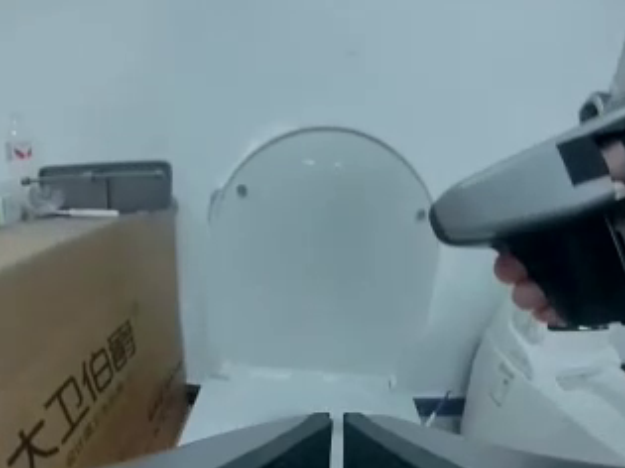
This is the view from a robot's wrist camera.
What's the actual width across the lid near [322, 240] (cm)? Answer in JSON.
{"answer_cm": 35.9}
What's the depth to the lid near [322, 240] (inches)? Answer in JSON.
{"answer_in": 18.0}
